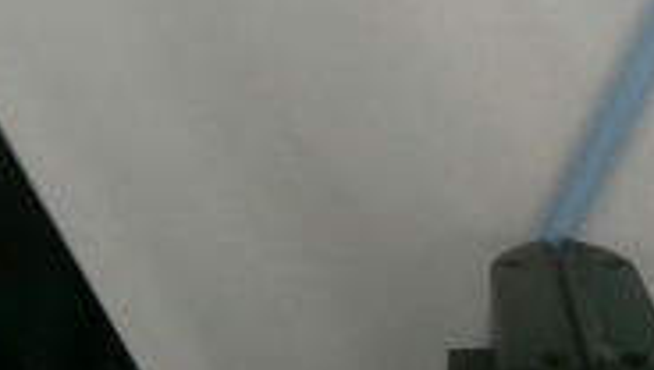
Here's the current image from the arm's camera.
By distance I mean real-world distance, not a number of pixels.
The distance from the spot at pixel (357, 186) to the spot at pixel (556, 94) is 4.1cm.
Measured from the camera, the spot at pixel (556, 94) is 12.2cm away.
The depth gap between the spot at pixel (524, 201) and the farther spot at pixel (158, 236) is 3.7cm.
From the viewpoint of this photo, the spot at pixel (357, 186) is 14.3cm away.
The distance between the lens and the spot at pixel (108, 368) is 18.2cm.
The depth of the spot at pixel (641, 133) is 11.2cm.
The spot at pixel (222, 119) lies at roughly 15.3cm from the camera.
